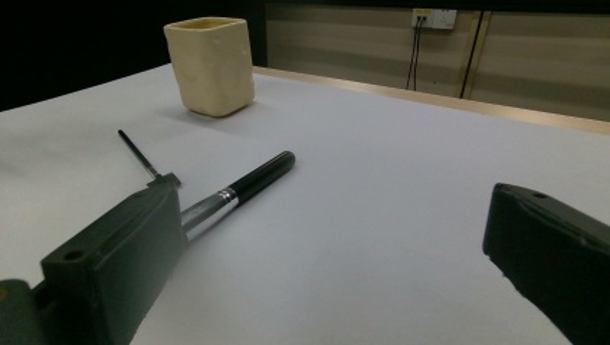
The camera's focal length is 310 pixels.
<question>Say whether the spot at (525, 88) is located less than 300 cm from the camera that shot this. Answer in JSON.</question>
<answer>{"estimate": true}</answer>
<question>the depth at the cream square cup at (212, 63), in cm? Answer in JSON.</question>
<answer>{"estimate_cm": 36.3}</answer>
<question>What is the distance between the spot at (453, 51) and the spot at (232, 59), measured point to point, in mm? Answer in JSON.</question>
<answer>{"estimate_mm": 1244}</answer>
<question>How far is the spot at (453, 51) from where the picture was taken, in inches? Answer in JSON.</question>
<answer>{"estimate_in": 52.0}</answer>
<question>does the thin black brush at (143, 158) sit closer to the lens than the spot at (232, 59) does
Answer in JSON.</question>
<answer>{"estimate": true}</answer>
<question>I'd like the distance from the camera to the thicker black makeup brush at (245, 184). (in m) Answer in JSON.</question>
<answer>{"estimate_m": 0.259}</answer>
